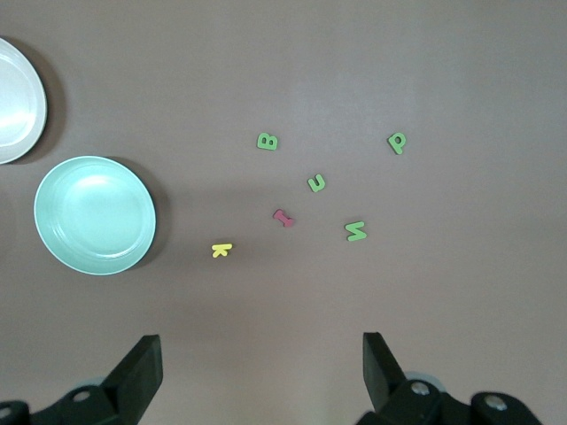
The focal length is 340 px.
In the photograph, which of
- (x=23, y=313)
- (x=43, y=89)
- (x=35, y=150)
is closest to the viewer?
(x=43, y=89)

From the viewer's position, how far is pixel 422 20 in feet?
1.70

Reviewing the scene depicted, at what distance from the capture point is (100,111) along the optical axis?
54.7 cm

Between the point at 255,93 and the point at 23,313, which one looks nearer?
the point at 255,93

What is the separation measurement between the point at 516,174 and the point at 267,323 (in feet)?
1.62

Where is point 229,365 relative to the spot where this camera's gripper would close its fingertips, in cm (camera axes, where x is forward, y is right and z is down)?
(47.2, -9.4, 22.2)

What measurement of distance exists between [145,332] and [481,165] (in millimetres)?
654

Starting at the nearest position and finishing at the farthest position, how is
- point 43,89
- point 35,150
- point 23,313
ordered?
point 43,89
point 35,150
point 23,313

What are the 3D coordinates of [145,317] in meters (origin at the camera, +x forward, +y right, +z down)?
(0.617, -0.253, 0.188)

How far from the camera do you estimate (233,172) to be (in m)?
0.56

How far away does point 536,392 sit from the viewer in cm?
64.3

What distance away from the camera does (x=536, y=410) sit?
65.0 centimetres

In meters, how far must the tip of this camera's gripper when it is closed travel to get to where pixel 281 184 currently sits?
0.42

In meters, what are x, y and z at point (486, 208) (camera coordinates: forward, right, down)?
(0.575, 0.340, -0.009)

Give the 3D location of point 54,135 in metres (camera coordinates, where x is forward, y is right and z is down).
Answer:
(0.554, -0.377, -0.127)

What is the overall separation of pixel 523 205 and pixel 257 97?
47.9 centimetres

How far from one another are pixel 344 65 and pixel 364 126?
9.8 centimetres

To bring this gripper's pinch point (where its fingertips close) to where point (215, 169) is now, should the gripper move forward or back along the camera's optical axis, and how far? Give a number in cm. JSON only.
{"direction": "forward", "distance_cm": 40.0}

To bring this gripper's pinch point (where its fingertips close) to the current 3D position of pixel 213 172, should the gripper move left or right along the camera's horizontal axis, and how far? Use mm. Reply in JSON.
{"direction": "left", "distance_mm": 109}

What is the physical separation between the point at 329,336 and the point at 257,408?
7.99 inches

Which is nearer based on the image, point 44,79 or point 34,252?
point 44,79

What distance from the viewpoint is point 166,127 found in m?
0.55

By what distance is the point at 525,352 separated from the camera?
0.63 meters

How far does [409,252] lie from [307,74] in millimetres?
341

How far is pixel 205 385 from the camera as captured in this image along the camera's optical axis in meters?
0.64

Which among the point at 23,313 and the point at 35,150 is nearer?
the point at 35,150

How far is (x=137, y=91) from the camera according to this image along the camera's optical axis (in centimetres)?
54.1
